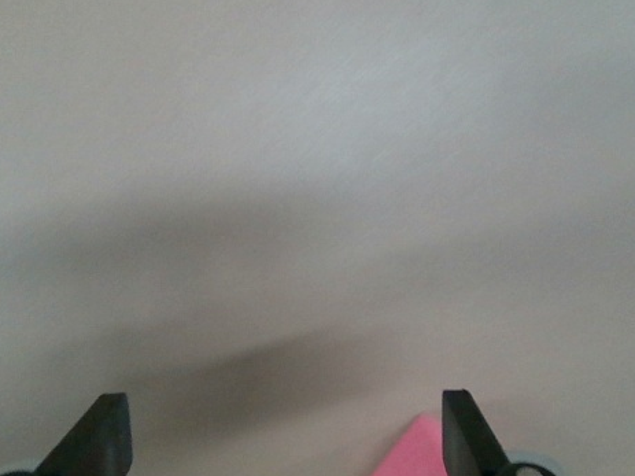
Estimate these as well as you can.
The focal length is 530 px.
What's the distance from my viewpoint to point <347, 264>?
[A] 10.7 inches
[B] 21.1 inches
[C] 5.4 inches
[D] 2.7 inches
A
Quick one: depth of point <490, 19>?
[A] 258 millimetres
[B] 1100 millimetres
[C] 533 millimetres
A
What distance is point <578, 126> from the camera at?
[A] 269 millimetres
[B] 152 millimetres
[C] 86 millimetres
A
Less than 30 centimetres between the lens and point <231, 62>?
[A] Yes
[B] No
A
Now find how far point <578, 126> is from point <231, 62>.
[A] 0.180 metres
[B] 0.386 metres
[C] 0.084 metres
A
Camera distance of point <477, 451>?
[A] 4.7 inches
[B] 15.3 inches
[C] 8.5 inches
A
